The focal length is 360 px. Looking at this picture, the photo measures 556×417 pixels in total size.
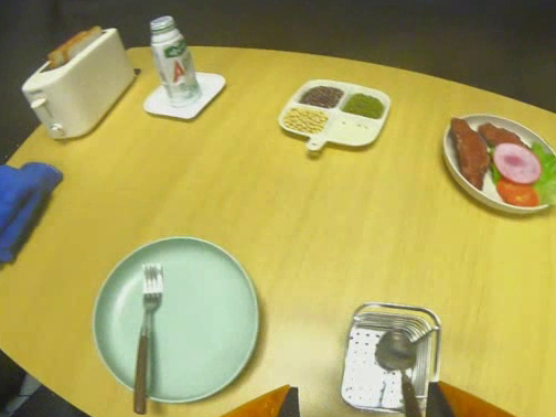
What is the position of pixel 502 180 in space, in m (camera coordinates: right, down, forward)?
(0.317, -0.056, 0.448)

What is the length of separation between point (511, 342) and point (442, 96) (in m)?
0.51

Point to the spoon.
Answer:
(403, 362)

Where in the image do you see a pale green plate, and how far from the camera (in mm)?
[203, 323], 381 mm

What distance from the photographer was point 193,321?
384 millimetres

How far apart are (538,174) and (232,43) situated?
71.8 centimetres

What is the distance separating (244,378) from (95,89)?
2.117 feet

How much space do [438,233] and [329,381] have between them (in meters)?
0.25

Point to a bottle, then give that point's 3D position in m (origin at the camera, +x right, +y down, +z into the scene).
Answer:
[173, 62], at (-0.189, -0.286, 0.557)

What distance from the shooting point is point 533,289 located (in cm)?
35.4

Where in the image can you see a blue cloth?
(9, 210)

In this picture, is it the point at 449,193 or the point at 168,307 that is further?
the point at 449,193

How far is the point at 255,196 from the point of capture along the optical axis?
1.611 feet

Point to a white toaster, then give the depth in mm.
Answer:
(78, 83), 566 mm

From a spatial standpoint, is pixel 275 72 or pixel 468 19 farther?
pixel 275 72

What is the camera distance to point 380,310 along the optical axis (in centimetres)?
31.6

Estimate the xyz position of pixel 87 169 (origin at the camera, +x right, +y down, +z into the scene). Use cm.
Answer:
(-34.2, -8.8, 58.0)

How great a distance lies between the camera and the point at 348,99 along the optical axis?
58.6 centimetres

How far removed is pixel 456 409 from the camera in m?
0.10

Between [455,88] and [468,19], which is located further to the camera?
[455,88]

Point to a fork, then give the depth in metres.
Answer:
(145,338), 0.361 metres

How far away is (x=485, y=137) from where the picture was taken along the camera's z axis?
50.6 centimetres

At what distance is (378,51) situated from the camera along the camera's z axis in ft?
2.12
